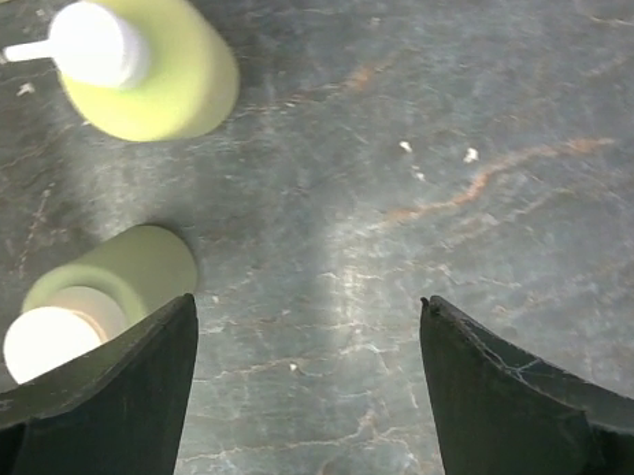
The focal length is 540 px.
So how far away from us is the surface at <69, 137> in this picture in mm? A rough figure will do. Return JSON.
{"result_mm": 377}
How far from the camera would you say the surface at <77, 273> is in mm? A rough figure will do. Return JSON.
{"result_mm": 271}
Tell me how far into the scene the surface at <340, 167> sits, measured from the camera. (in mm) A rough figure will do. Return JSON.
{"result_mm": 383}
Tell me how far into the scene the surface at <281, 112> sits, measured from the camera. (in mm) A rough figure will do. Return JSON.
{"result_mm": 376}
